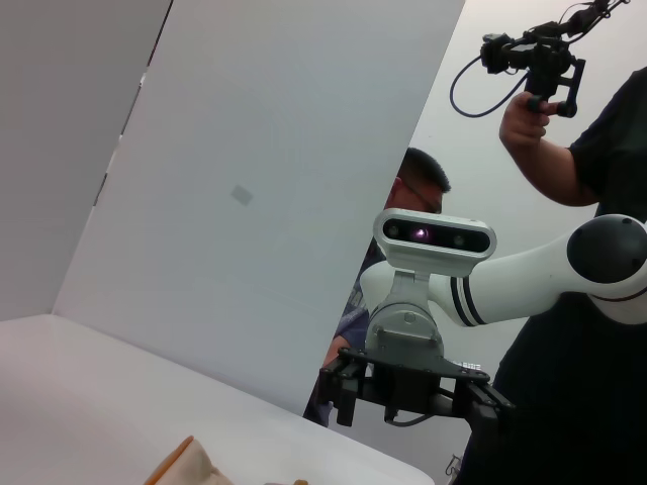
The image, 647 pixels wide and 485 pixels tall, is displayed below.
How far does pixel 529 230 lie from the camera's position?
1915mm

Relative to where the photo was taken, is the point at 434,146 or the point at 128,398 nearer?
the point at 128,398

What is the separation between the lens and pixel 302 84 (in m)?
0.944

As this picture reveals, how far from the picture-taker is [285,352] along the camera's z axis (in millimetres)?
921

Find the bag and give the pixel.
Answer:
(187,465)

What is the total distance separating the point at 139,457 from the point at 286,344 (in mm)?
360

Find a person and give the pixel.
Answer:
(551, 369)

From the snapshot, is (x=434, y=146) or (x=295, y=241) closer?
(x=295, y=241)

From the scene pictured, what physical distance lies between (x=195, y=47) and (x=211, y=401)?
0.530 m

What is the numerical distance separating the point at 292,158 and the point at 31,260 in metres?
0.392

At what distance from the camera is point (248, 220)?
0.933 meters

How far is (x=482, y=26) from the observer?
1.926 metres

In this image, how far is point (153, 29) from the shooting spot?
92.9 centimetres

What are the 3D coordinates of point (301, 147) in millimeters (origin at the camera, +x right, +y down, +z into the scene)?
(-23, -151, 940)

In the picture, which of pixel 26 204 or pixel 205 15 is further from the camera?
pixel 205 15

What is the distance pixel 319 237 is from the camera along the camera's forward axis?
0.929 m

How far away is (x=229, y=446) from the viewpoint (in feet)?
2.274

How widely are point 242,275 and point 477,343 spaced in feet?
4.097

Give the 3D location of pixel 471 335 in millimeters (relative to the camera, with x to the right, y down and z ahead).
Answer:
(494, 290, 1975)
